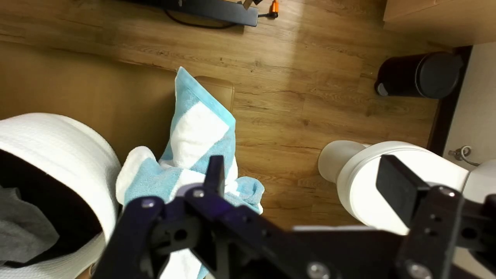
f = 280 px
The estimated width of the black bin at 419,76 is 185 mm.
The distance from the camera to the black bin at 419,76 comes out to 1204 mm.
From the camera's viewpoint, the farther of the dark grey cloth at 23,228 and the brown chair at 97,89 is the brown chair.
